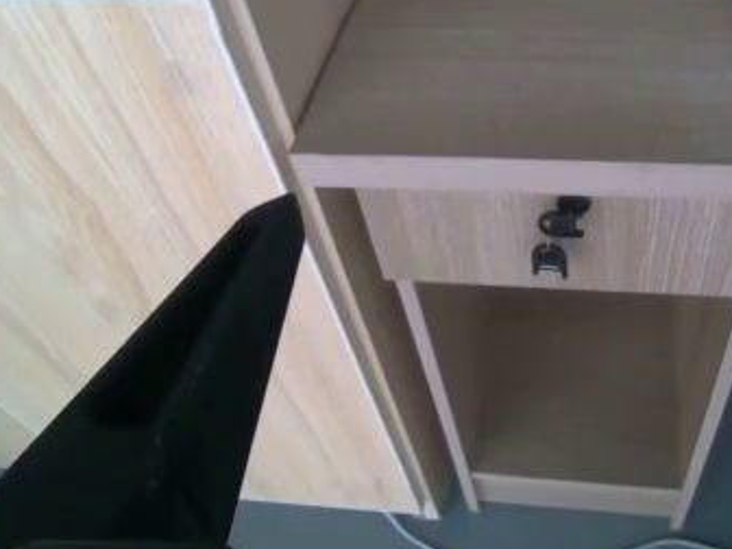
Tell which is farther away: pixel (177, 458) or pixel (534, 345).
Answer: pixel (534, 345)
Measure the straight-line distance from pixel (534, 345) to pixel (388, 364).
Answer: 14.3 in
From where the camera stands, is pixel (77, 205) or pixel (547, 260) closer?
Answer: pixel (547, 260)
Can you measure pixel (177, 458) to pixel (547, 260)?
Answer: 16.3 in
How much distance separates the camera from pixel (18, 173)?
Answer: 21.1 in
Between pixel (290, 184) and pixel (388, 364), which is at greater depth?
Answer: pixel (388, 364)
